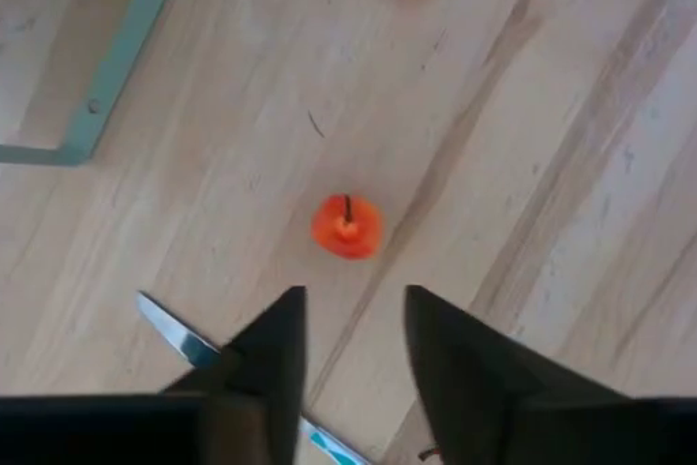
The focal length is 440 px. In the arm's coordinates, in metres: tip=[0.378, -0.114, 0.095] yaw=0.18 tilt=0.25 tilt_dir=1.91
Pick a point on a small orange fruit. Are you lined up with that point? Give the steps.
Small orange fruit: pixel (348, 229)
Spot straight below the gripper: (343, 249)
Error right in the picture ≈ 0.002 m
Error up in the picture ≈ 0.009 m
Picture right, in the arm's axes = (cos(yaw), sin(yaw)) = (cos(0.18), sin(0.18)) = (0.984, 0.179)
Picture up, in the arm's axes = (-sin(yaw), cos(yaw)) = (-0.179, 0.984)
Move = error right * picture right + error up * picture up = 0.002 * (0.984, 0.179) + 0.009 * (-0.179, 0.984) = (0.000, 0.009) m
Goal = tip + move = (0.378, -0.114) + (0.000, 0.009) = (0.378, -0.105) m
Length of the move = sqrt(0.000^2 + 0.009^2) = 0.009 m
Lined up (within 0.02 m)? 0.009 < 0.02, so yes
